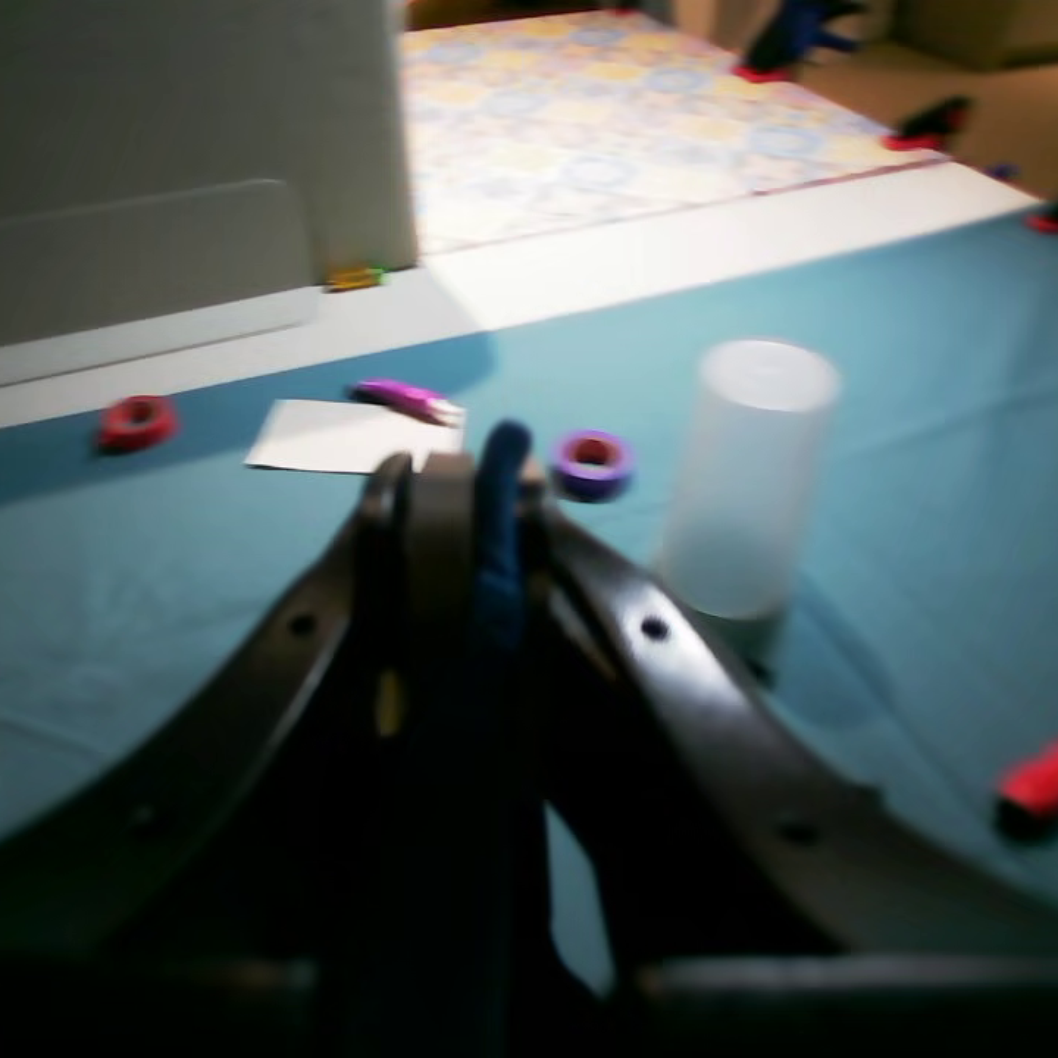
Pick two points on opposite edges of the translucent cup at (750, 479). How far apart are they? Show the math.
Actual size: about 6.5 cm
Edges: (681, 462), (812, 495)
Apparent size = sqrt((812 - 681)^2 + (495 - 462)^2) = 135 px
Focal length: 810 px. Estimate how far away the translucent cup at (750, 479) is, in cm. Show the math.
Distance = focal length * actual size / apparent size = 810 * 6.5 / 135 = 39.0 cm
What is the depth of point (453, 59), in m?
1.198
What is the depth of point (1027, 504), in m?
0.497
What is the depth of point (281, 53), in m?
0.586
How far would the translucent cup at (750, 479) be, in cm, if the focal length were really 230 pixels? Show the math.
Distance = focal length * actual size / apparent size = 230 * 6.5 / 135 = 11.1 cm
